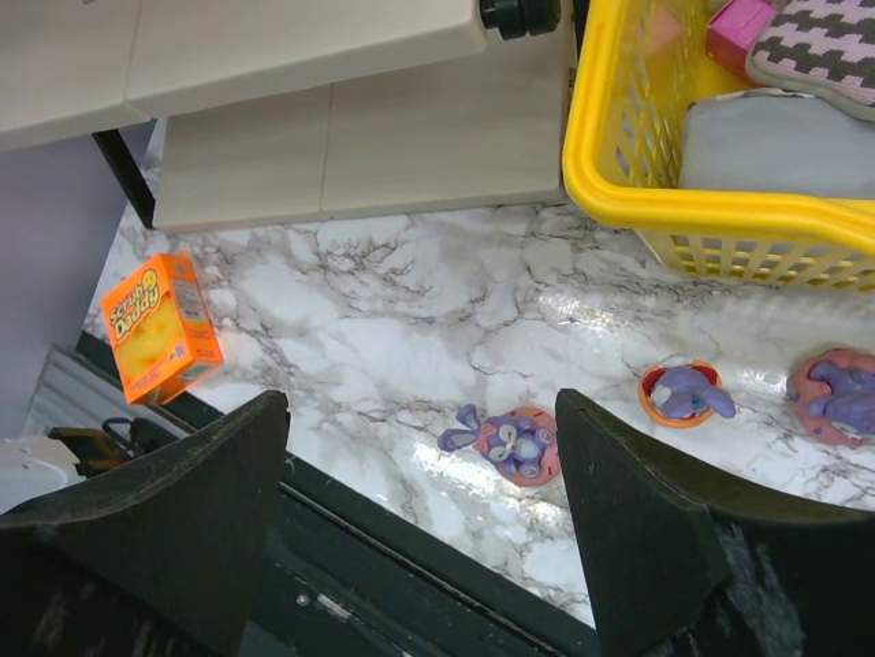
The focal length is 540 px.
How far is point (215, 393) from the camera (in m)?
0.58
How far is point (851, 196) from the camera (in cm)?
28.3
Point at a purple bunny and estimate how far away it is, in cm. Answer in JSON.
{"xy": [685, 393], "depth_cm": 32.2}
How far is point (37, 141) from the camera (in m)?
0.39
